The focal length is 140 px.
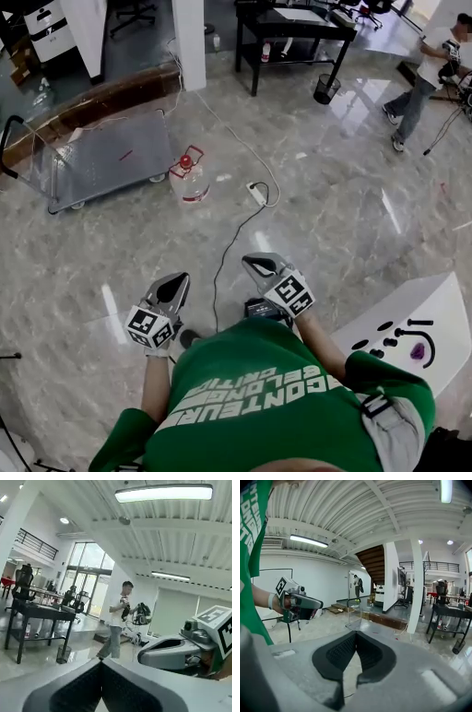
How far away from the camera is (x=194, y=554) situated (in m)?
3.084

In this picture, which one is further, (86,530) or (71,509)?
(86,530)

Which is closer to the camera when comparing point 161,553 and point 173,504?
point 173,504

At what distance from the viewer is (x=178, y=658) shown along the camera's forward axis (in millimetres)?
214

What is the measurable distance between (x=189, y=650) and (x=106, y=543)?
360.6 centimetres

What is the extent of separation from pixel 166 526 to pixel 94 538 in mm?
1656

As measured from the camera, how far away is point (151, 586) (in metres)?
5.226

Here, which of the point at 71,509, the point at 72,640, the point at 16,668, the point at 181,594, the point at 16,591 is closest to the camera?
the point at 16,668

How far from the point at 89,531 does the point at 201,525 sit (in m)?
2.213

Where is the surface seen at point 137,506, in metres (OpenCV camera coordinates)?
(0.394, -1.514, 2.077)

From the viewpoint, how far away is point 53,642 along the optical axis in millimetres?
2803

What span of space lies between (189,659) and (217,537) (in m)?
2.972

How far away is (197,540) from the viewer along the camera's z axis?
253.3 centimetres

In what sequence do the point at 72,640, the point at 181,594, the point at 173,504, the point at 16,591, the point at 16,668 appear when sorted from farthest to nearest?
the point at 181,594, the point at 72,640, the point at 16,591, the point at 173,504, the point at 16,668

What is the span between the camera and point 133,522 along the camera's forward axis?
242.0 centimetres

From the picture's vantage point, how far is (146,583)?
527.5 cm

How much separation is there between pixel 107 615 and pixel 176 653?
513.6cm

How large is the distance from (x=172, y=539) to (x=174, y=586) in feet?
8.503

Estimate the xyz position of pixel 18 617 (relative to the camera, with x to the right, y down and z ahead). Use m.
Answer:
(-2.201, 0.507, 2.635)

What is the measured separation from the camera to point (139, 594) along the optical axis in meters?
5.363

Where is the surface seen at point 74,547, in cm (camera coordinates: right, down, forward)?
(-197.8, -236.9, 616.7)

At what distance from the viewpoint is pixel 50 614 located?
1894mm
